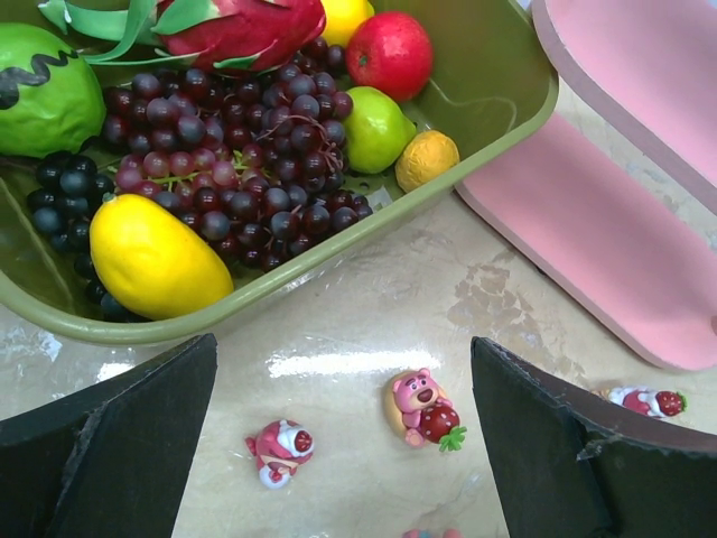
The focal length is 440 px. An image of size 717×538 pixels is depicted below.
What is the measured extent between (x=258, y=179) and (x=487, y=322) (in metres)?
0.25

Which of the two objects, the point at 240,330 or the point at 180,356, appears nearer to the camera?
the point at 180,356

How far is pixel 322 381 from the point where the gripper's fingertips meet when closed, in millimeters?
231

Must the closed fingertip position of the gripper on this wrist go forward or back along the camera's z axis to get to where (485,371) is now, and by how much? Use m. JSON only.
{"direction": "back", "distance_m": 0.020}

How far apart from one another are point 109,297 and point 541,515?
0.28 meters

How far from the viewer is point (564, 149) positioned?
495 millimetres

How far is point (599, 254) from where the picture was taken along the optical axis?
458 mm

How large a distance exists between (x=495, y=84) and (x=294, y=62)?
0.17 meters

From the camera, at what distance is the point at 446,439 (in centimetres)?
32.5

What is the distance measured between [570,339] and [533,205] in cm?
14.3

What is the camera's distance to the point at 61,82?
0.859 ft

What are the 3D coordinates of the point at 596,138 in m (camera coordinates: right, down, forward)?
(0.298, -0.173, 0.559)

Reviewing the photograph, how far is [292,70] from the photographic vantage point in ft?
1.14

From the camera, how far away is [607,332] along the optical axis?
0.46m

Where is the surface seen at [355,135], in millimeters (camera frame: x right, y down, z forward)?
(-8, -115, 366)

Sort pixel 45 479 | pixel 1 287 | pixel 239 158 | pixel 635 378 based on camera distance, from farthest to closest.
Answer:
pixel 635 378 > pixel 239 158 > pixel 1 287 > pixel 45 479

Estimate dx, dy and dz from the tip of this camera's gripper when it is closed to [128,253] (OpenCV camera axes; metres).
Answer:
(-0.127, -0.035, 0.099)

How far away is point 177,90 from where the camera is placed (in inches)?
12.69

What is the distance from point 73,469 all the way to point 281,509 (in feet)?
0.96

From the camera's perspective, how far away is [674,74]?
31.5cm

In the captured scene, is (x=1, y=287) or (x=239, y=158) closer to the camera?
(x=1, y=287)

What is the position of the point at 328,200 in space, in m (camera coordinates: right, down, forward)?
(-0.030, -0.058, 0.352)

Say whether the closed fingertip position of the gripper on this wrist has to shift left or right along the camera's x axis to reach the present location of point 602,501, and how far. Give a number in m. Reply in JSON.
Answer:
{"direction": "right", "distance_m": 0.045}

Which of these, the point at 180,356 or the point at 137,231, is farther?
the point at 137,231

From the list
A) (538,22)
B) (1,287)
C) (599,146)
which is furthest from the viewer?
(599,146)

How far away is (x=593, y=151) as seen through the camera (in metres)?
0.51

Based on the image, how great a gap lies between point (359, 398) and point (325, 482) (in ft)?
0.23
